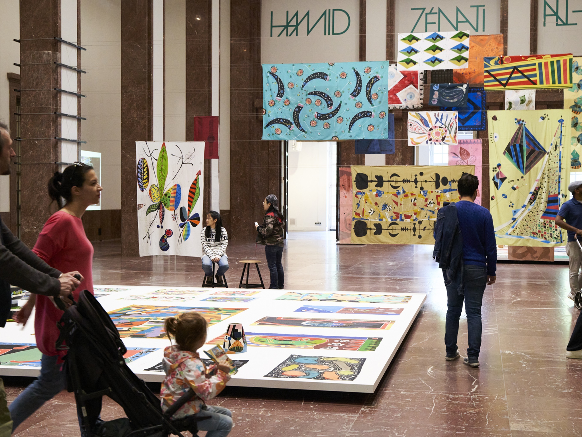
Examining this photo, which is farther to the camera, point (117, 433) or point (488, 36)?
point (488, 36)

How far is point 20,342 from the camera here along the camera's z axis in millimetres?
5899

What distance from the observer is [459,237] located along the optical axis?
563cm

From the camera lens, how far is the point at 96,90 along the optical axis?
63.4ft

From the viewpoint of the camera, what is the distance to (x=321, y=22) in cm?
1820

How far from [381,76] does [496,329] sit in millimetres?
7788

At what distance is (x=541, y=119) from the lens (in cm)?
1292

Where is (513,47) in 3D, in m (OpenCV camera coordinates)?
(5.91, -4.53, 17.16)

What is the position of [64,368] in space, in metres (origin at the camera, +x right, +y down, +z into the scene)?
(-1.09, 0.72, 3.13)

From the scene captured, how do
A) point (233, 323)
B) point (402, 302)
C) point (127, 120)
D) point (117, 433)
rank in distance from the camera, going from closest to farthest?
point (117, 433), point (233, 323), point (402, 302), point (127, 120)

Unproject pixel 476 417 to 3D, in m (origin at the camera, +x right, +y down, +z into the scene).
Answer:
(1.23, 1.32, 4.29)

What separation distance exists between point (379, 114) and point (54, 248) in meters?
11.4

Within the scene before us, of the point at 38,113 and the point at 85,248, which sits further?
the point at 38,113

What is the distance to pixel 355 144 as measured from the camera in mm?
15876

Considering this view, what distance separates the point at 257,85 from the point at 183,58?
2449 mm

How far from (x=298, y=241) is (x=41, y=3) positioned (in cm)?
1088

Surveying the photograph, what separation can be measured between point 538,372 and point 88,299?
157 inches

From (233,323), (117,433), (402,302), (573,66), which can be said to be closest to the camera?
(117,433)

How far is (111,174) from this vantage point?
20.1 meters

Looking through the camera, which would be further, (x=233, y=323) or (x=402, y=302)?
(x=402, y=302)

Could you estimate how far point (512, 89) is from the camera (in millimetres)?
13215

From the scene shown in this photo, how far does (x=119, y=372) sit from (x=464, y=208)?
3.68 metres

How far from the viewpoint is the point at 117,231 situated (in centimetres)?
2090
